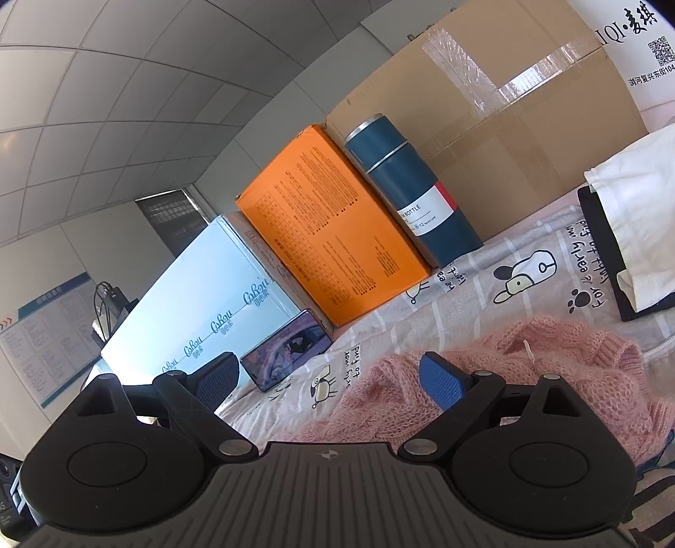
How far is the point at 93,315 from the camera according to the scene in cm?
221.9

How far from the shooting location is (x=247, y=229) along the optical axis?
1.650 ft

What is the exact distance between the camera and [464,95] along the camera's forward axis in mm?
315

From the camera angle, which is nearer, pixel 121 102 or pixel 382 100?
pixel 382 100

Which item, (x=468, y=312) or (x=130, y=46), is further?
(x=130, y=46)

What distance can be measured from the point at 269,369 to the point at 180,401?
1.471 ft

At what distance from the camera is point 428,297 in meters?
0.332

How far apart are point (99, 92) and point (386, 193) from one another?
2.329m

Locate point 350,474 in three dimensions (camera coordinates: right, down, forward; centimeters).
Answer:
(0.4, 3.5, 4.9)

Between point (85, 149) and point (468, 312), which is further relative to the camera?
point (85, 149)

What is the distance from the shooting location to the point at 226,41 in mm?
2009

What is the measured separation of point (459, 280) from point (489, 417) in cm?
25.4

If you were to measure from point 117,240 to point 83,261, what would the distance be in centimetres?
55.3

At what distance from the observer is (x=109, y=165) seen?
7.593 feet

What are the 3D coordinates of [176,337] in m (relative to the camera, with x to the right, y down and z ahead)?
(-0.279, 0.105, 0.533)

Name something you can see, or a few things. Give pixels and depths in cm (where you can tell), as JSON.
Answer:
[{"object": "printed bed sheet", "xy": [485, 274], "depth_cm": 26.8}, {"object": "pink sweater", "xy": [519, 380]}]

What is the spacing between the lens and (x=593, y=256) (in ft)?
0.609

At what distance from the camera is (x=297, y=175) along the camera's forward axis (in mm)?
452
